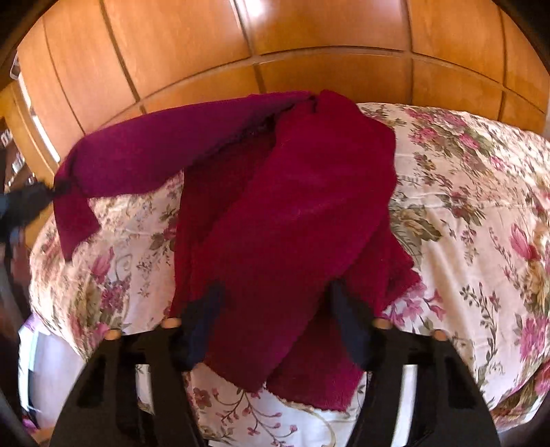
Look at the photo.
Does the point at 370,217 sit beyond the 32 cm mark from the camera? No
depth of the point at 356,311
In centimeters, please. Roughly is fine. 8 cm
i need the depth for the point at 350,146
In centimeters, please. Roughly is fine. 19 cm
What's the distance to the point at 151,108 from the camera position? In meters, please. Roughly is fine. 0.50 m
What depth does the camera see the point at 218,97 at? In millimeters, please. 478 mm
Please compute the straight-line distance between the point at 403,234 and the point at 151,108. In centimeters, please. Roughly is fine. 72 cm
